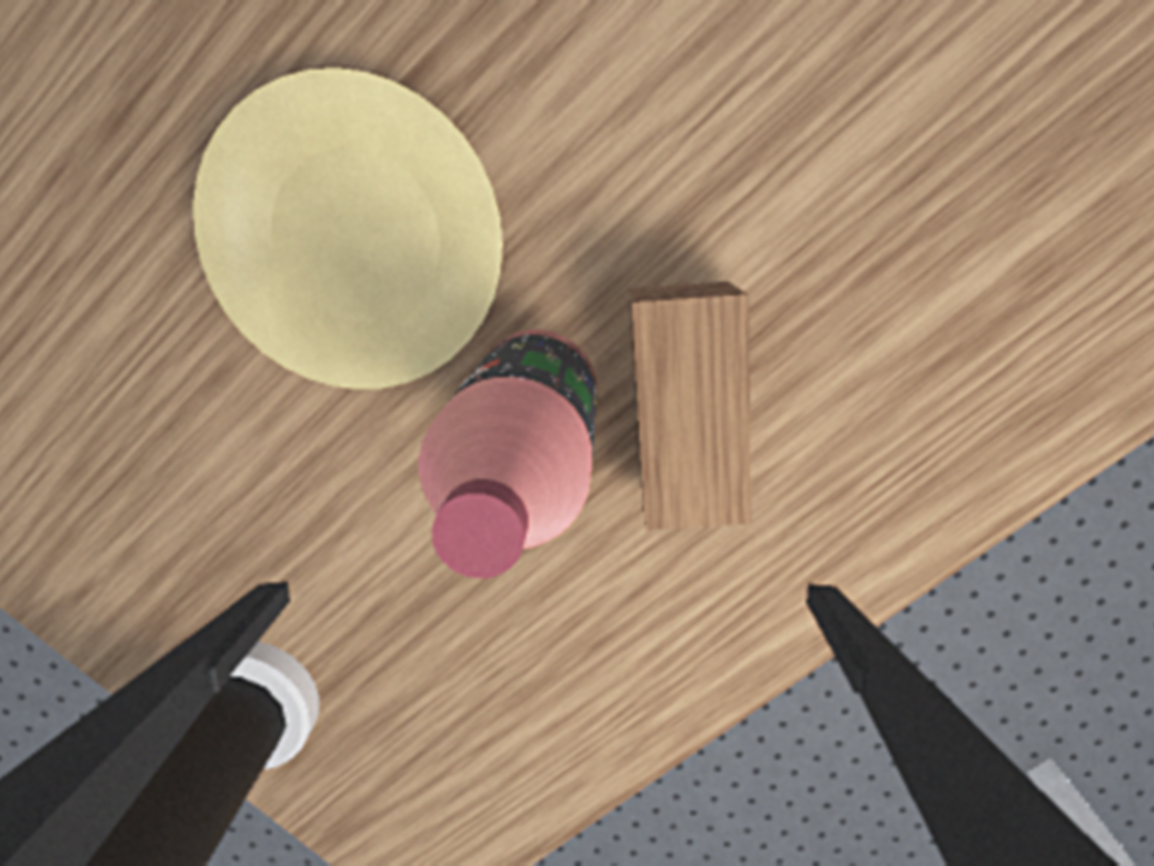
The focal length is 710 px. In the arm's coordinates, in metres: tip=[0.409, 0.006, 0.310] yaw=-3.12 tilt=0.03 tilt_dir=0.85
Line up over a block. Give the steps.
Block: at (693, 402)
Spot straight below the gripper: (589, 343)
Gap right in the image: about 0.053 m
Gap up in the image: about -0.018 m
Image right, in the arm's axes = (cos(yaw), sin(yaw)) = (cos(-3.12), sin(-3.12)) = (-1.000, -0.022)
Image up, in the arm's axes = (-sin(yaw), cos(yaw)) = (0.022, -1.000)
Move = gap right * image right + gap up * image up = 0.053 * (-1.000, -0.022) + (-0.018) * (0.022, -1.000) = (-0.053, 0.017) m
Goal = tip + move = (0.409, 0.006) + (-0.053, 0.017) = (0.356, 0.023) m
Length of the move = sqrt((-0.053)^2 + 0.017^2) = 0.056 m
Lined up already (within 0.02 m)? 0.056 >= 0.02, so no
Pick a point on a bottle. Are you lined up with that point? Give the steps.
Bottle: at (510, 453)
Spot straight below the gripper: (589, 343)
Gap right in the image: about -0.023 m
Gap up in the image: about -0.010 m
Image right, in the arm's axes = (cos(yaw), sin(yaw)) = (cos(-3.12), sin(-3.12)) = (-1.000, -0.022)
Image up, in the arm's axes = (-sin(yaw), cos(yaw)) = (0.022, -1.000)
Move = gap right * image right + gap up * image up = -0.023 * (-1.000, -0.022) + (-0.010) * (0.022, -1.000) = (0.023, 0.011) m
Goal = tip + move = (0.409, 0.006) + (0.023, 0.011) = (0.432, 0.017) m
Length of the move = sqrt(0.023^2 + 0.011^2) = 0.025 m
Lined up (within 0.02 m)? 0.025 >= 0.02, so no
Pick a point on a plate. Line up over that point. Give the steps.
Plate: at (347, 229)
Spot straight below the gripper: (589, 343)
Gap right in the image: about -0.130 m
Gap up in the image: about 0.061 m
Image right, in the arm's axes = (cos(yaw), sin(yaw)) = (cos(-3.12), sin(-3.12)) = (-1.000, -0.022)
Image up, in the arm's axes = (-sin(yaw), cos(yaw)) = (0.022, -1.000)
Move = gap right * image right + gap up * image up = -0.130 * (-1.000, -0.022) + 0.061 * (0.022, -1.000) = (0.131, -0.058) m
Goal = tip + move = (0.409, 0.006) + (0.131, -0.058) = (0.540, -0.052) m
Length of the move = sqrt(0.131^2 + (-0.058)^2) = 0.143 m
Lined up already (within 0.02 m)? 0.143 >= 0.02, so no
